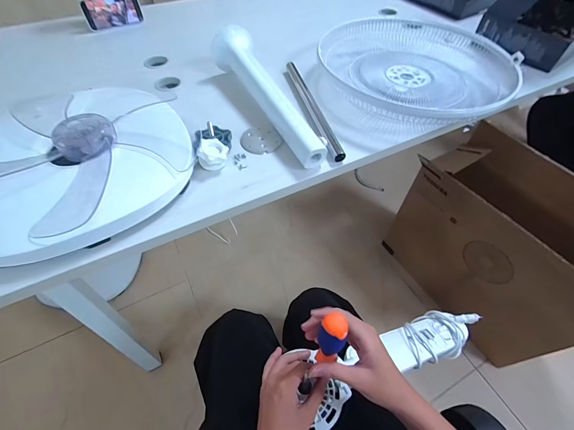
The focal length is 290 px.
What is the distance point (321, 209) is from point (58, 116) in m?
0.992

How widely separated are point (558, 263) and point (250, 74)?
2.670 feet

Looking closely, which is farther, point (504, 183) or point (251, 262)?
point (251, 262)

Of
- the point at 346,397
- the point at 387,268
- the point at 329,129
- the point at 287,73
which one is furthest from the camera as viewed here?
the point at 387,268

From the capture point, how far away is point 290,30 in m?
1.107

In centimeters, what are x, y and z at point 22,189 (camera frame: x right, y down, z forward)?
(-39.9, -3.9, 43.7)

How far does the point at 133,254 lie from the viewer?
116.1 cm

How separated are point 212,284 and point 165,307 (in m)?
0.206

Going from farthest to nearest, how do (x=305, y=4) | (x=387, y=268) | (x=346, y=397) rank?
1. (x=387, y=268)
2. (x=305, y=4)
3. (x=346, y=397)

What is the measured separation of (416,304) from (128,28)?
4.505ft

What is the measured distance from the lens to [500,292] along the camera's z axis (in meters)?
0.883

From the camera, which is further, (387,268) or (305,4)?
(387,268)

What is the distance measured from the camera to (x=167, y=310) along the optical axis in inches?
43.32

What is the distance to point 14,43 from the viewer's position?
30.07 inches

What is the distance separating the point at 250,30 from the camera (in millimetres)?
1125

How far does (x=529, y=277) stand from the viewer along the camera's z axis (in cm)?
77.0

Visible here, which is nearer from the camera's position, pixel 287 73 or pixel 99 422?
pixel 287 73

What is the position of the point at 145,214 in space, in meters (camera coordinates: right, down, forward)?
(-0.225, 0.000, 0.463)

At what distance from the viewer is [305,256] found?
4.216 ft

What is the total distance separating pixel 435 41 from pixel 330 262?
876 mm

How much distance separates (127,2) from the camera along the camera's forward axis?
0.851 meters

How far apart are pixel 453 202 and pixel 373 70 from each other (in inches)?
18.50

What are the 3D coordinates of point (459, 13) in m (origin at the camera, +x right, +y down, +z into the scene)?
(0.532, -0.622, 0.892)
